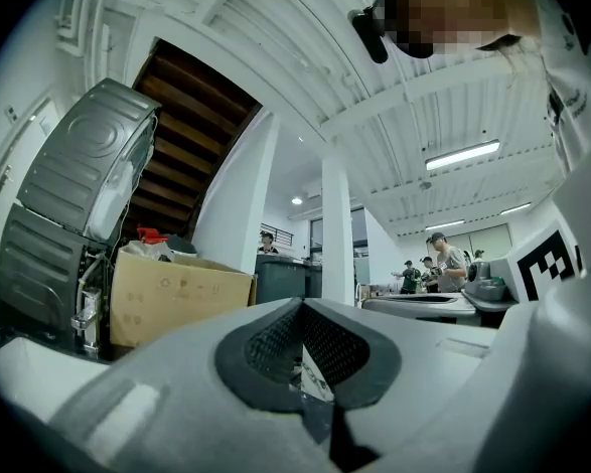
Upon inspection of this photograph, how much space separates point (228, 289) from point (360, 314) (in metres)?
0.595

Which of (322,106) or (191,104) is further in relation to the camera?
(322,106)

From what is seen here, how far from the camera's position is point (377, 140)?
165.8cm

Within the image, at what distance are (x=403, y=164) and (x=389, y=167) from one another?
0.776 feet

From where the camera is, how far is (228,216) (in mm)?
1200

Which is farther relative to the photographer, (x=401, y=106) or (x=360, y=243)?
(x=360, y=243)

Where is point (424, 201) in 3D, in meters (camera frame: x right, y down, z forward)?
(3.051, -0.782, 2.891)

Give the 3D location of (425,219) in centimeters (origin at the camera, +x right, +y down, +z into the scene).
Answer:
(365.6, -41.7, 348.5)

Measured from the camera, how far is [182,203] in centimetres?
170.4

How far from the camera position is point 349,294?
1.293m

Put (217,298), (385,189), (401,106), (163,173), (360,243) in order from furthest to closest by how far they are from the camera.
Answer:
(360,243)
(385,189)
(163,173)
(401,106)
(217,298)

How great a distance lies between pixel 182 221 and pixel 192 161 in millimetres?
930

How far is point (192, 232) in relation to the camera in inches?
85.06

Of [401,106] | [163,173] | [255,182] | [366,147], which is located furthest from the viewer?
[366,147]

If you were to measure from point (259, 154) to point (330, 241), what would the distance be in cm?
102.6

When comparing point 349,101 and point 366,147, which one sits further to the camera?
point 366,147

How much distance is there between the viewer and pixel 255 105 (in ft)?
4.074

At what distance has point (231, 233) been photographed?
41.60 inches

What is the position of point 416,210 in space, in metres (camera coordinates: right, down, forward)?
(3.171, -0.635, 3.325)

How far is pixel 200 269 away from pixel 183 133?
1572mm

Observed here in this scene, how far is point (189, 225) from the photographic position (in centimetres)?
208.0

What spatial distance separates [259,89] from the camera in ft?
3.233

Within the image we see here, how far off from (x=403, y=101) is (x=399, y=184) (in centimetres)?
183.4
